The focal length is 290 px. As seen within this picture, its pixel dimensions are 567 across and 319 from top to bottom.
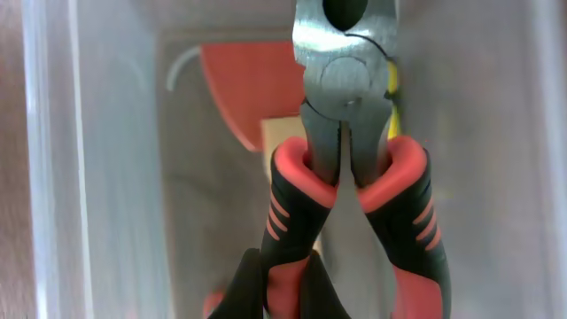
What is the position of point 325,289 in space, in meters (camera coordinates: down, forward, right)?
(0.030, 0.066, 0.010)

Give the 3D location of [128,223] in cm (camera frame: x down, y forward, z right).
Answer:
(4.0, 17.5, -9.3)

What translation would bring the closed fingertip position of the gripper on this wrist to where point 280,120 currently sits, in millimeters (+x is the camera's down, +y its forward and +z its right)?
(-59, 84, 0)

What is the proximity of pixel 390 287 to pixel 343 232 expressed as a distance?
5.4 centimetres

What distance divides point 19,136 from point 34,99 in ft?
0.076

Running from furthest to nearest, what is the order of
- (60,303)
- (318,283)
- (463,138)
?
(463,138), (60,303), (318,283)

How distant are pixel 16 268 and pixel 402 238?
207 mm

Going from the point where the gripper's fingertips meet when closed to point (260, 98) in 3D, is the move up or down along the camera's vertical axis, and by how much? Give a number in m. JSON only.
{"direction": "up", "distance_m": 0.072}

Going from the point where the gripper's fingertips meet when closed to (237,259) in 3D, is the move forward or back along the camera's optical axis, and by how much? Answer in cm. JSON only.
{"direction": "forward", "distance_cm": 9.1}

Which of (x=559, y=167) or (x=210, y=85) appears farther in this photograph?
(x=559, y=167)

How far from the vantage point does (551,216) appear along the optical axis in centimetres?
23.6

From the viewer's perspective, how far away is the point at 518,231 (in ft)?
0.751

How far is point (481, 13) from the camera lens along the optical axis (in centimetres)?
23.5

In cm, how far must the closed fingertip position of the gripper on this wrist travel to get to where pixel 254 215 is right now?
9.6

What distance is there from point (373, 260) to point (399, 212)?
14.3 centimetres

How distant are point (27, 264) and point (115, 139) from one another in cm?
8.6

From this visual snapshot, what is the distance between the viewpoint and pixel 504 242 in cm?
22.6

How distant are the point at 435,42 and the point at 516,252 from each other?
0.587ft

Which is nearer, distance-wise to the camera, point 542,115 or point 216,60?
point 216,60

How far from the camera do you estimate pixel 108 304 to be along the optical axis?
0.170m

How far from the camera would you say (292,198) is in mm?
75

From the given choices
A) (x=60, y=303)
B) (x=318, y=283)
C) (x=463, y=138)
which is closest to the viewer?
(x=318, y=283)

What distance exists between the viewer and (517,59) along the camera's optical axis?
0.239 meters

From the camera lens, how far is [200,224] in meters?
0.183

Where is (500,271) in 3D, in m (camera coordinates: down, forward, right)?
(0.089, 0.223, 0.172)

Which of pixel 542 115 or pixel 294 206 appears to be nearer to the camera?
pixel 294 206

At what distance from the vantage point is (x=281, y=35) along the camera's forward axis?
0.657ft
